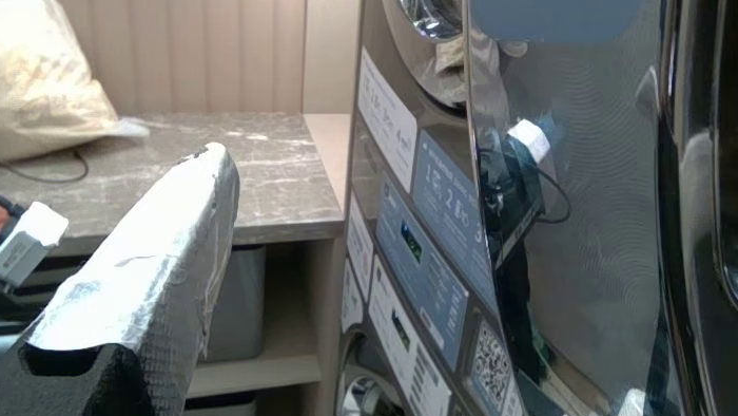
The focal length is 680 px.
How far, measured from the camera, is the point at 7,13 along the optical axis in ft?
4.330

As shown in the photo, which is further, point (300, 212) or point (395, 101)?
point (300, 212)

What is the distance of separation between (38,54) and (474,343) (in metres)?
1.054

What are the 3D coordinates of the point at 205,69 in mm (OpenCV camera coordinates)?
(-379, -324, 1626)

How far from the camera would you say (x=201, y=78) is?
1.635 meters

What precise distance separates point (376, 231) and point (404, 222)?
0.114 metres

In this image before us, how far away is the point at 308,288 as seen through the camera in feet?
5.171

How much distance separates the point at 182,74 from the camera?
161.9 cm

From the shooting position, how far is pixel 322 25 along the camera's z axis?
1645 millimetres

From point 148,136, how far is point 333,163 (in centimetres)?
40.4

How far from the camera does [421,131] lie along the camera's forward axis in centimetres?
76.0

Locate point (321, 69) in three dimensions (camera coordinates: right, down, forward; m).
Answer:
(-0.117, -0.342, 1.693)

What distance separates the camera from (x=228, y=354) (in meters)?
1.516

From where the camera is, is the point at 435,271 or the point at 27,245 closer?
the point at 27,245

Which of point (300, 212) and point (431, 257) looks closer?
point (431, 257)

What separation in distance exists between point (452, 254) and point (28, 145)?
0.974m

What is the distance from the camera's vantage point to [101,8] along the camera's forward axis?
1512 mm
